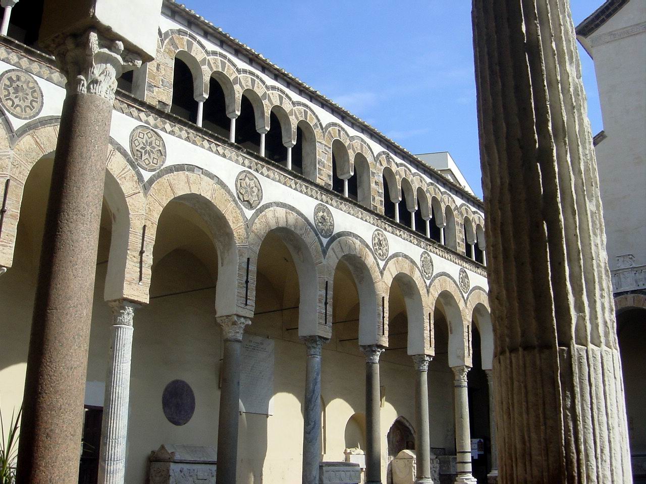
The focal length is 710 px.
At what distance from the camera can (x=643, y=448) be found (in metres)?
19.0

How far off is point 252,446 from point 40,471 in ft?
36.0

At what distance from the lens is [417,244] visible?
14844 millimetres

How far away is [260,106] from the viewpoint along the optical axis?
455 inches

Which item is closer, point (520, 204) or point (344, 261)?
point (520, 204)

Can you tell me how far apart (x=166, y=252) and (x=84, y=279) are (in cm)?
932

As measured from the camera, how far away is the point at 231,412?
371 inches

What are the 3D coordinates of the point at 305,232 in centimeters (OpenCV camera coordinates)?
(-28, -15, 1159)

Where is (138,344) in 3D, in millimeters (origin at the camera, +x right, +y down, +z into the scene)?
(-3180, 1757, 12234)

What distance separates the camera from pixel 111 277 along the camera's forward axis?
8445 mm

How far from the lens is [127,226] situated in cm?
859

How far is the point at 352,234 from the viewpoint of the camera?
41.9 ft

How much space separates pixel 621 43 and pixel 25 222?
18.4 m

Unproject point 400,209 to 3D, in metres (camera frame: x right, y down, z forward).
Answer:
(1.93, -0.79, 17.64)

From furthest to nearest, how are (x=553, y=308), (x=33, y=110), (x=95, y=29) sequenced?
(x=33, y=110), (x=95, y=29), (x=553, y=308)

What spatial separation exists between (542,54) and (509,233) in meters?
0.91

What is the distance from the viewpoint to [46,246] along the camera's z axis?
12.0 feet

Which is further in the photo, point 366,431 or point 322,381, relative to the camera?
point 322,381

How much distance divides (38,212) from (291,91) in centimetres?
464

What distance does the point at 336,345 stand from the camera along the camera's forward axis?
16.7 m

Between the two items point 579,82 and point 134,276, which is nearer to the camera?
point 579,82

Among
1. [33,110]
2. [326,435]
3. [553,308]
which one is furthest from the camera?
[326,435]

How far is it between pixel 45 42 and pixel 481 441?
63.5 feet
